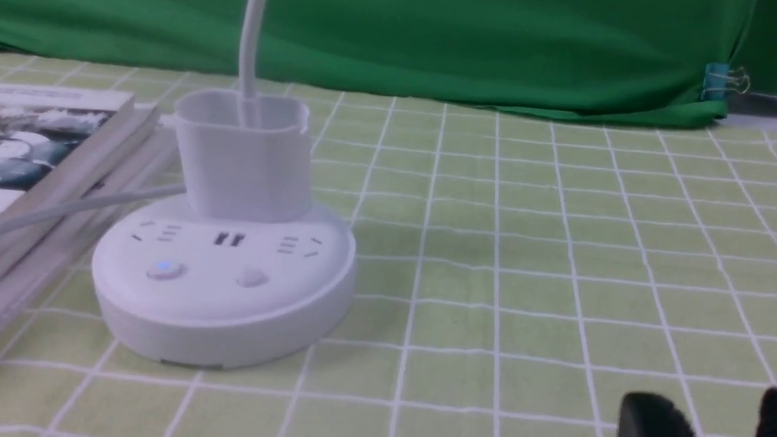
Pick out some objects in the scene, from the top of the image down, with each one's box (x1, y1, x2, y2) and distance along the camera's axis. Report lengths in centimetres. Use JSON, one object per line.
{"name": "teal binder clip", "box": [700, 63, 750, 101], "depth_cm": 64.7}
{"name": "white round power strip", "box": [92, 195, 356, 368], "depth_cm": 34.1}

